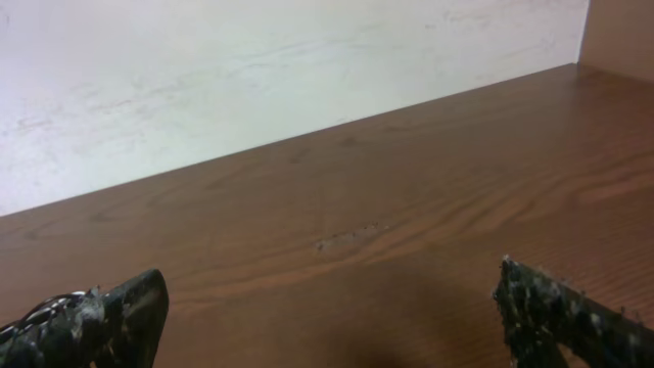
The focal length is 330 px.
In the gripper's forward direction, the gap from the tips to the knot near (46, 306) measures 18.4 centimeters.
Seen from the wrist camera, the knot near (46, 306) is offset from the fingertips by 29.1 centimeters left.
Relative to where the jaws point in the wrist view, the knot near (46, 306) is 18.8 centimeters down.
